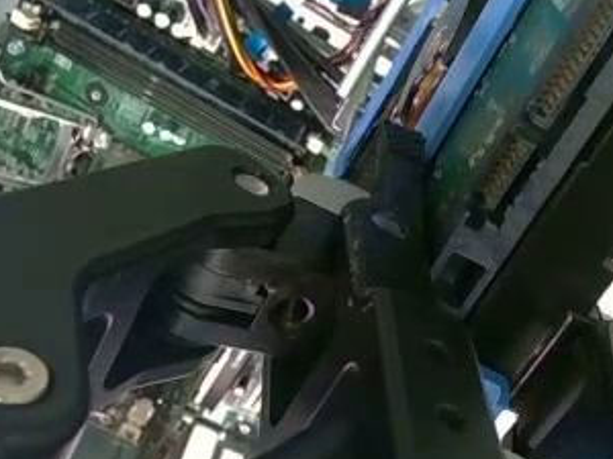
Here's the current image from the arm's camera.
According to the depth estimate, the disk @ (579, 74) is eleven centimetres from the camera.
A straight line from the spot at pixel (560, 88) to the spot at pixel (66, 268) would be seven centimetres long.
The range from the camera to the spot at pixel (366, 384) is eight centimetres.
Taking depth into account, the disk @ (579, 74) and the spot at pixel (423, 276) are four centimetres apart.
